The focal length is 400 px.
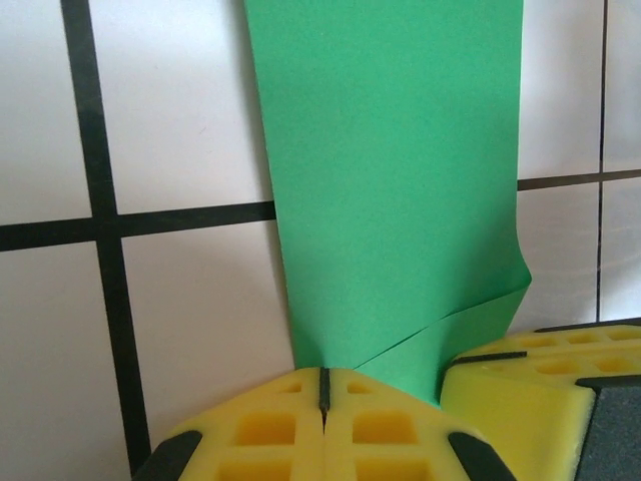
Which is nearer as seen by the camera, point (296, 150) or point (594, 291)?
point (296, 150)

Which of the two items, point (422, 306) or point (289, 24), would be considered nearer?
point (289, 24)

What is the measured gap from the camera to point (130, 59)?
68 millimetres

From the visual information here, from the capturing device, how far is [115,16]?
0.216 ft

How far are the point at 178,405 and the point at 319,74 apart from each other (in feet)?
0.25

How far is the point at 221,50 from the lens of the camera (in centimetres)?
7.7

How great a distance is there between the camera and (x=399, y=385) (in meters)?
0.11

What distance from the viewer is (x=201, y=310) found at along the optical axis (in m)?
0.08

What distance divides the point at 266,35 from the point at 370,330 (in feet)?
0.24

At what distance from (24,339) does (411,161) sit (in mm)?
92

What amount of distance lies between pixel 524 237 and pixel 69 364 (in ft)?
0.47

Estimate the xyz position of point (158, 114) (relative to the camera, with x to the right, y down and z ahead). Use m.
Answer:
(-0.029, -0.023, 0.071)

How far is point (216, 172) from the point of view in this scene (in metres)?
0.08

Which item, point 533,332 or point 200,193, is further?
point 533,332

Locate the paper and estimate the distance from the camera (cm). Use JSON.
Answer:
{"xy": [391, 170], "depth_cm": 10.2}

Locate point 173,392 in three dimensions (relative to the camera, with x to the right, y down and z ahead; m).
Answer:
(-0.028, 0.029, 0.076)

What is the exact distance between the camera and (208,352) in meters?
0.08

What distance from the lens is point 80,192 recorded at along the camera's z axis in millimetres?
65
